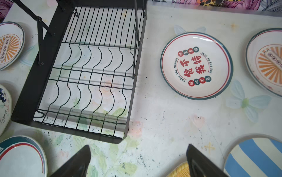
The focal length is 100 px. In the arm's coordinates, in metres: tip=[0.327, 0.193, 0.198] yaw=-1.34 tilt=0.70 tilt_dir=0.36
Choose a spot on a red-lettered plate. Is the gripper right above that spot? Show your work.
Red-lettered plate: pixel (196, 65)
Where the gripper would land: (144, 129)
Error right in the picture ≈ 0.162 m
Error up in the picture ≈ 0.173 m
Picture right, in the arm's axes = (cos(yaw), sin(yaw)) = (cos(-1.34), sin(-1.34)) = (0.229, -0.973)
Picture up, in the arm's axes = (-sin(yaw), cos(yaw)) = (0.973, 0.229)
Move = error right × picture right + error up × picture up = 0.162 × (0.229, -0.973) + 0.173 × (0.973, 0.229) = (0.205, -0.118) m
Goal = tip + move = (0.327, 0.193) + (0.205, -0.118) = (0.532, 0.075) m
Distance to move = √(0.205² + (-0.118)²) = 0.237 m
Lined up (within 0.02 m)? 0.237 ≥ 0.02, so no
